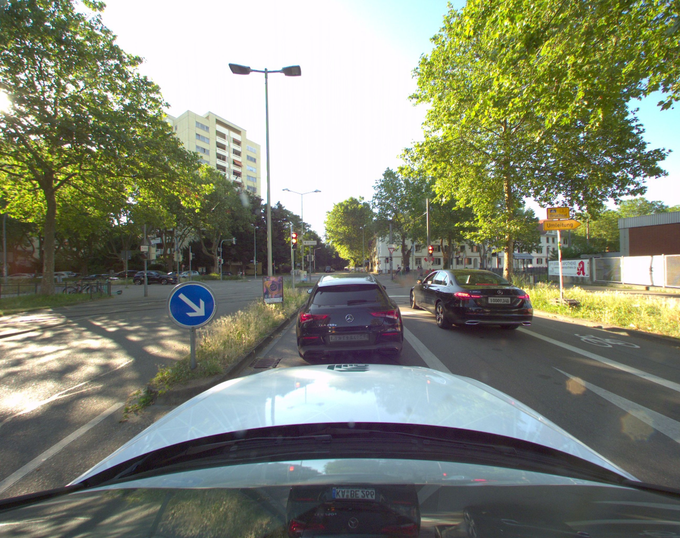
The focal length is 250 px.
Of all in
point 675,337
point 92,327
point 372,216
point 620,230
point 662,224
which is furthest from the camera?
point 372,216

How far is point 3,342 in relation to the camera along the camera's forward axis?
20.0 feet

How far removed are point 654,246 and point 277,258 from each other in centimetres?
5593

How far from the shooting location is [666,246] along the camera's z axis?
18540 mm

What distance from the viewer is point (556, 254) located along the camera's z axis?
84.1 ft

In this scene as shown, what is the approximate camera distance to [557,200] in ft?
51.0

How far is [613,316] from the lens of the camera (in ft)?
22.3

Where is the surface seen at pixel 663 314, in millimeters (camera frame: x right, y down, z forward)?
(8068, 1162, 6437)

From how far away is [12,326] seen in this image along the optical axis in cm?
787

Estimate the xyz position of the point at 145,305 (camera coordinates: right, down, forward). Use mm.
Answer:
(-9435, 1793, 12032)

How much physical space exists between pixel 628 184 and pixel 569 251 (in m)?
13.8

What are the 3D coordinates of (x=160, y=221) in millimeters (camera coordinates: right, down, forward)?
(-13375, -3278, 18501)

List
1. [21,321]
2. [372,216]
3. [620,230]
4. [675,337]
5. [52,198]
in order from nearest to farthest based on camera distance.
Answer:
[675,337] < [21,321] < [52,198] < [620,230] < [372,216]

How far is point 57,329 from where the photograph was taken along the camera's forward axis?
24.2 ft

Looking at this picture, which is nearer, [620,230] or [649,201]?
[620,230]

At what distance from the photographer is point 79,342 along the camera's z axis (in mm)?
5913

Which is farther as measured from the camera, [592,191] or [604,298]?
[592,191]

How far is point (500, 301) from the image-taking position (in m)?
5.32

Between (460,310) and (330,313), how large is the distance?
3.15 meters

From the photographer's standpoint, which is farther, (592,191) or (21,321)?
(592,191)

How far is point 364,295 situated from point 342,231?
58908mm

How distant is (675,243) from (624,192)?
9.56 meters

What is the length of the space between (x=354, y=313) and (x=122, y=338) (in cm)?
624
